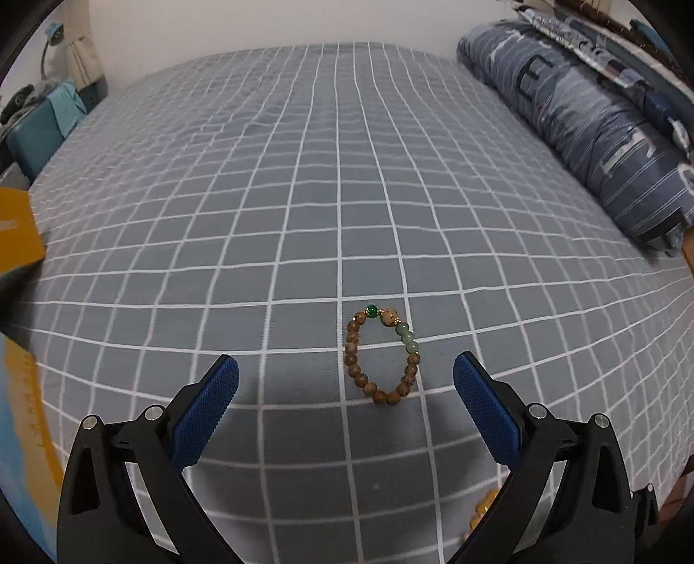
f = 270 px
Query: Report the depth value at pixel [307, 383].
Result: 15.4 cm
Query: How far does pixel [263, 475] lie from the point of view of this shot?
Result: 11.9 cm
Query: What's the distance from my viewpoint to pixel [492, 128]?
Result: 44.2 cm
